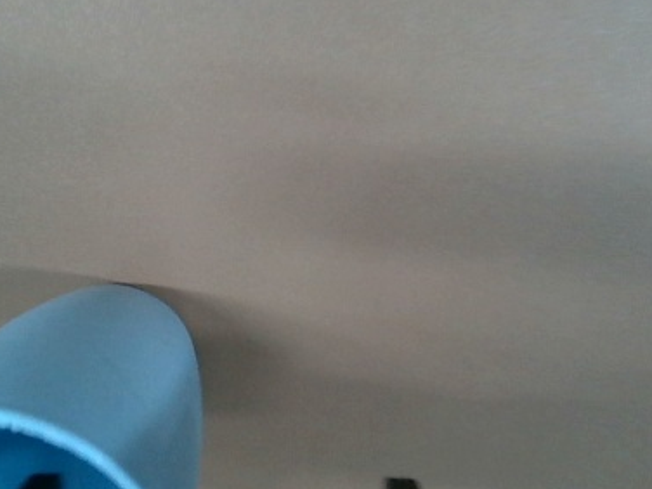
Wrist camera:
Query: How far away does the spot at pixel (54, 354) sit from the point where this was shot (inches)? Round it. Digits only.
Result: 6
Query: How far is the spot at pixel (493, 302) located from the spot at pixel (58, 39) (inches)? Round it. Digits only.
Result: 6
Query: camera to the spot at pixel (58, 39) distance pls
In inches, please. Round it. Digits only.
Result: 8
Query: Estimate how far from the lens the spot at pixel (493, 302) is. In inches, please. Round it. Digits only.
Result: 9
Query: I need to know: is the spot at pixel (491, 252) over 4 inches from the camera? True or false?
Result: True.
